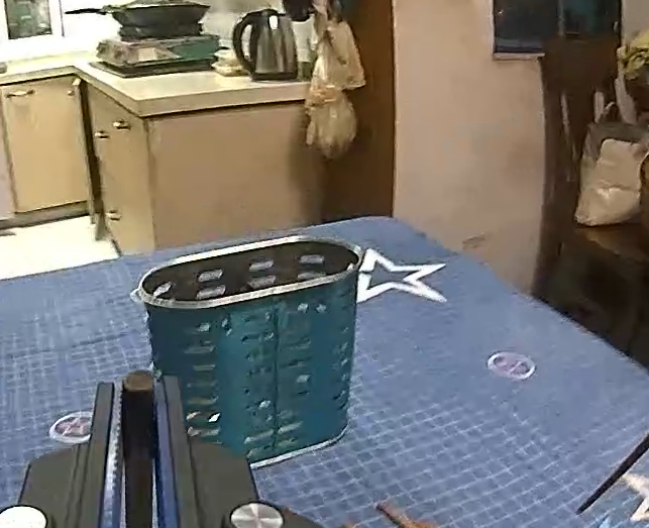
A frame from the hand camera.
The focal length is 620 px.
The spot at pixel (382,282) sits 0.7 meters from the camera.
Relative to the camera, the spot at pixel (51,5) sits at a depth of 3.0 meters.
Seen from the camera, the spot at pixel (479,222) lies at a depth of 1.8 meters.
Relative to the spot at pixel (442,296), the spot at pixel (584,75) is further back by 1.1 meters.
The depth of the spot at pixel (199,218) is 1.7 meters.
The spot at pixel (18,337) is at a depth of 0.6 meters.
Measured in 3D, the distance from the spot at pixel (584,75) to the spot at pixel (199,218) is 1.3 meters.
